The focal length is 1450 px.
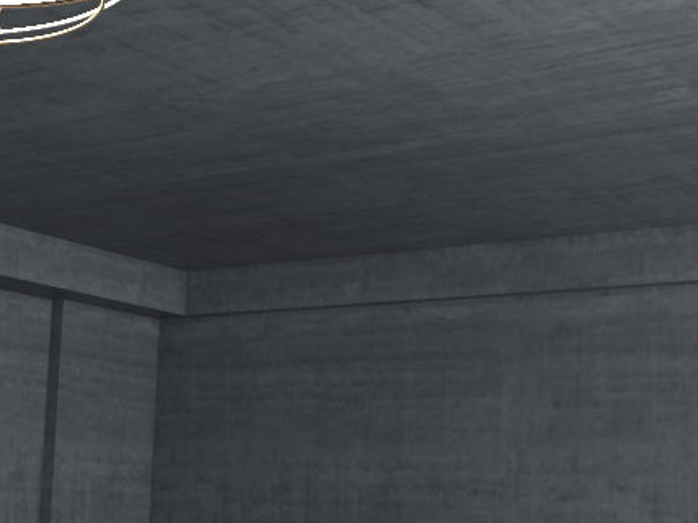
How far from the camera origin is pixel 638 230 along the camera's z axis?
13863 mm

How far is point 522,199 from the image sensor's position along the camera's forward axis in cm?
1278

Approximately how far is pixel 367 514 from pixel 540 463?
6.64 feet

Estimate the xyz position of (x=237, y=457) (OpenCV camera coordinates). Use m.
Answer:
(-1.26, 2.20, 16.16)

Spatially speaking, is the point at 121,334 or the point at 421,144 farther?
the point at 121,334

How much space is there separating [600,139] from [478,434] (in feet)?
15.1

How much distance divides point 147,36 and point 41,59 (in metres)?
0.88

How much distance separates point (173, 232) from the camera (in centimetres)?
1457

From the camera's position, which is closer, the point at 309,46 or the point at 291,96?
the point at 309,46

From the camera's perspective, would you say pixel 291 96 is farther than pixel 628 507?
No

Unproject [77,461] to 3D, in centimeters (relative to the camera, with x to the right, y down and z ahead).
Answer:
(-300, 222, 1575)

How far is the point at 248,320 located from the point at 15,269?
3.01 m

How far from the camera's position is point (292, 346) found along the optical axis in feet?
52.5

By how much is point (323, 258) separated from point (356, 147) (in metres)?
4.64

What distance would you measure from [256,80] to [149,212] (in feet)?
14.3

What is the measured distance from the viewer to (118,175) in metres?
12.2

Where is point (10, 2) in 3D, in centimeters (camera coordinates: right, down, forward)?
(-50, -38, 211)

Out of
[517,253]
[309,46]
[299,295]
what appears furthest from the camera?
[299,295]

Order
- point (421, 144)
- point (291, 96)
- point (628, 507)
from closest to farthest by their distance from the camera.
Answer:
point (291, 96) → point (421, 144) → point (628, 507)

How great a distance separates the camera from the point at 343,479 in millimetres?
15348

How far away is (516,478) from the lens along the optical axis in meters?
14.3

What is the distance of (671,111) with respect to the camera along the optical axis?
1010cm

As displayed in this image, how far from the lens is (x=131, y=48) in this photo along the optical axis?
897cm
